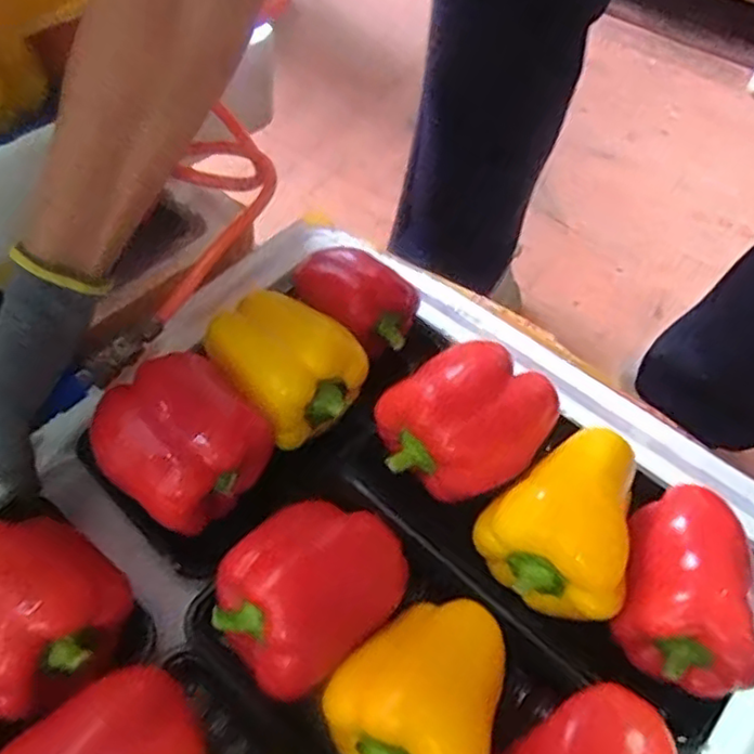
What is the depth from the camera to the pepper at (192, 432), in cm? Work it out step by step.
Edges: (113, 386), (232, 509)
Physical size across the line of sight ≈ 10.6 cm
Size in pixels = sqrt((232 - 113)^2 + (509 - 386)^2) = 171 px
Focal length ≈ 670 px
Distance from the camera = focal length * physical size / size in pixels = 670 * 10.6 / 171 = 41.5 cm
